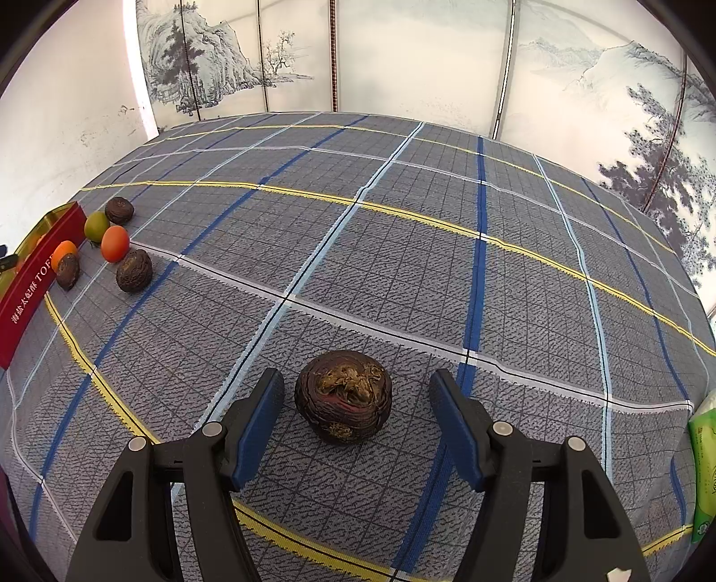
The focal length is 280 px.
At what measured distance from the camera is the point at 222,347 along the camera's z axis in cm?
13.6

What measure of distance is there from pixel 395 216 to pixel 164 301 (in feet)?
0.601

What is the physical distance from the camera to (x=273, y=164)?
279mm

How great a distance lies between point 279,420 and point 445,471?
0.249 ft

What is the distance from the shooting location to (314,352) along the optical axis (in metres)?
0.135

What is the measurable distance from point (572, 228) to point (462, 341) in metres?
0.214

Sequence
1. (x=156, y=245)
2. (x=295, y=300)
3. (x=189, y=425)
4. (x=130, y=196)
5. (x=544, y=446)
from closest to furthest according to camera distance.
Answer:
(x=544, y=446) → (x=189, y=425) → (x=295, y=300) → (x=156, y=245) → (x=130, y=196)

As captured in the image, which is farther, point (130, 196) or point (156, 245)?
point (130, 196)

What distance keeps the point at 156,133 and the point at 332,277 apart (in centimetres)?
202.8

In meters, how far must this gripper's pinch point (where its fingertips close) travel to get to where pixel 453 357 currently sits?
0.049

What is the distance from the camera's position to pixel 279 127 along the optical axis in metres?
0.391

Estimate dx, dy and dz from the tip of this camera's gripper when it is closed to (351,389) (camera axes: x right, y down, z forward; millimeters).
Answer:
(-3, -6, -32)

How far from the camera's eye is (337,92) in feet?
2.206

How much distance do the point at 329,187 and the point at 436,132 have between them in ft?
0.868

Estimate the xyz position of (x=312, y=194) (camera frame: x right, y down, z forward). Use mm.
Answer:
(-39, -98, 230)

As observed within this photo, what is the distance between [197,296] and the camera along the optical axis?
0.517 ft

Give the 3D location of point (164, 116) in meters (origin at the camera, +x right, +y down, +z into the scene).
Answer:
(-1.196, -1.175, 1.092)

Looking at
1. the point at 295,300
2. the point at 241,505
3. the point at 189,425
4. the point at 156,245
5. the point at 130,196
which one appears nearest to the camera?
the point at 241,505

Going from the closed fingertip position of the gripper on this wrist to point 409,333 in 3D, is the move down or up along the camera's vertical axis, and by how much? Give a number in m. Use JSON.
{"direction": "up", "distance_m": 0.022}

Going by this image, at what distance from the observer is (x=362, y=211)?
0.692 feet

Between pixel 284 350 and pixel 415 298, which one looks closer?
pixel 284 350

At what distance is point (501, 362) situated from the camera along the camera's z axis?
0.425ft

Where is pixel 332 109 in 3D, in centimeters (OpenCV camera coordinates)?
(-7.6, -63.2, 73.0)

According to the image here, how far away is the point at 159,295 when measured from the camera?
158 millimetres

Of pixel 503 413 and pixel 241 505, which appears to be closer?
pixel 241 505

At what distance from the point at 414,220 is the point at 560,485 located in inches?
7.73

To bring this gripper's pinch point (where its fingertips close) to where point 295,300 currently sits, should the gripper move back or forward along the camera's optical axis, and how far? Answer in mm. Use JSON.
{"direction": "forward", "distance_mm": 26}
